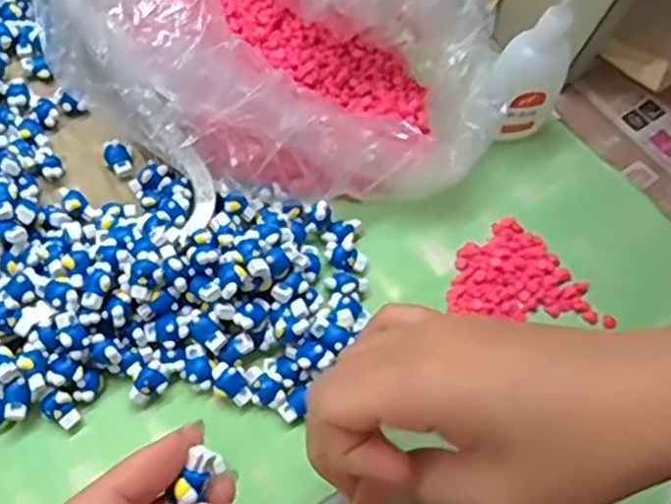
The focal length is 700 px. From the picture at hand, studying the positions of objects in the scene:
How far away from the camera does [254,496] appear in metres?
0.31

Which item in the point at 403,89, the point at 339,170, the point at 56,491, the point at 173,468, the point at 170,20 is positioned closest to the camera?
the point at 173,468

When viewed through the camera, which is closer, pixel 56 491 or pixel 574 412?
pixel 574 412

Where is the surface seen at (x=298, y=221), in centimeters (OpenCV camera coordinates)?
(-2.2, -1.5, 37.4)

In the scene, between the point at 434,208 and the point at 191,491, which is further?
the point at 434,208

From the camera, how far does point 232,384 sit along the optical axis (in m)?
0.32

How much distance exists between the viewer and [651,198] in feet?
1.39

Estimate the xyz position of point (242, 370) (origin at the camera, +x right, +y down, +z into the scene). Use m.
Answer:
(-0.045, 0.057, 0.328)

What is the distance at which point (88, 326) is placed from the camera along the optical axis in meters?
0.31

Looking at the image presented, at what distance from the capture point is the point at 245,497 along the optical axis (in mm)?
305

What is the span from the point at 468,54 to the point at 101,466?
285 millimetres

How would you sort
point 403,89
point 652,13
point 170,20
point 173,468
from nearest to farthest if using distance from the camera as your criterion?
point 173,468
point 170,20
point 403,89
point 652,13

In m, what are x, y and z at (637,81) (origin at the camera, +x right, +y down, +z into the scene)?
(0.174, -0.099, 0.454)

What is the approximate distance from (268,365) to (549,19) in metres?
0.22

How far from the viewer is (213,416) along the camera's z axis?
31.9 cm

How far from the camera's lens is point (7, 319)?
296 mm

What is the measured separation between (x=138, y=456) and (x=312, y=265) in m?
0.19

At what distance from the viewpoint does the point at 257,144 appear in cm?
35.6

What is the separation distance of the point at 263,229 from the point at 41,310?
114 millimetres

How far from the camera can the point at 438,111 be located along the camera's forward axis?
1.332ft

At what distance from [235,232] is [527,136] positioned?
19.1 cm

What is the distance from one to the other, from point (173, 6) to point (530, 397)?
0.23 meters

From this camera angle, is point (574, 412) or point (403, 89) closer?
point (574, 412)
